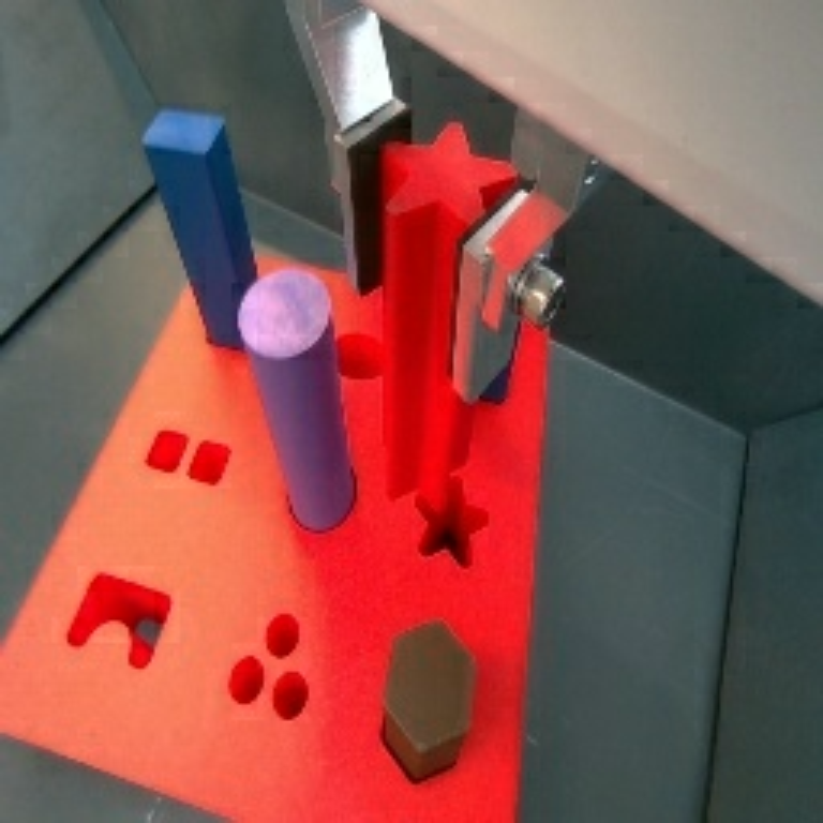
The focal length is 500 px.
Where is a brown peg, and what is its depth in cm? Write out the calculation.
Pixel: (429, 699)
Edge pixels: (384, 700), (470, 700)
Size in pixels = 470 − 384 = 86 px
Real size ≈ 2.9 cm
Distance from the camera = focal length × real size ÷ size in pixels = 500 × 2.9 ÷ 86 = 16.9 cm
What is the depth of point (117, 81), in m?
0.430
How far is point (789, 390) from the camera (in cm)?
30.5
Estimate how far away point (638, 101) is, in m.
0.064
